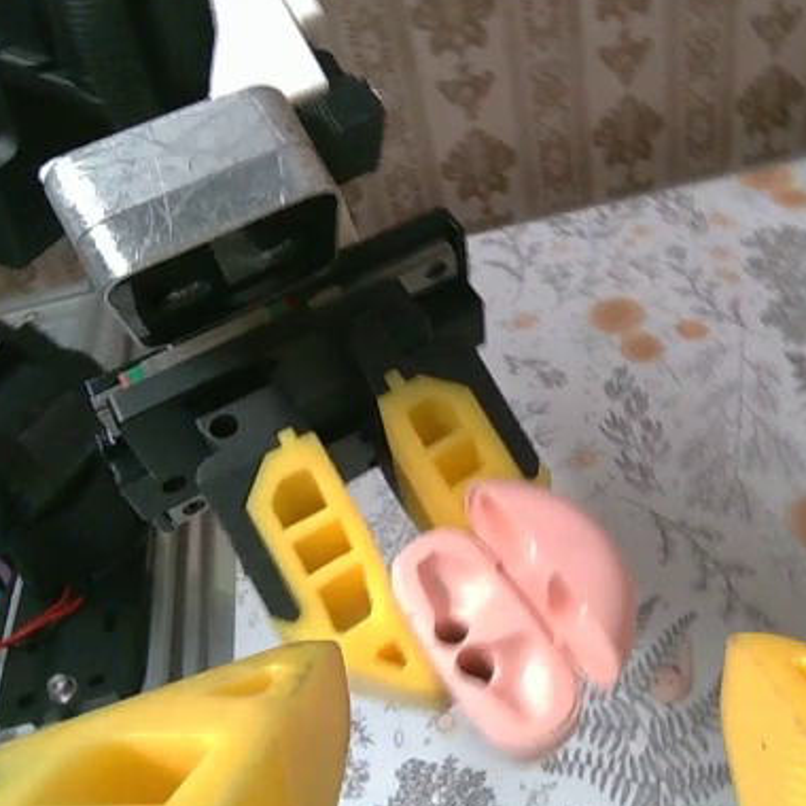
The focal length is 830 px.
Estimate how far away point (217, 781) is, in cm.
6.2
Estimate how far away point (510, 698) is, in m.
0.15
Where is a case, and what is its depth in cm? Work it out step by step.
Location: (522, 605)
Edge pixels: (444, 680), (606, 533)
Size in the image = √((606 − 444)² + (680 − 533)²) = 219 px
Real size ≈ 4.1 cm
Depth = focal length × real size ÷ size in the image = 830 × 4.1 ÷ 219 = 15.5 cm
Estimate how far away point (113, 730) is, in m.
0.07
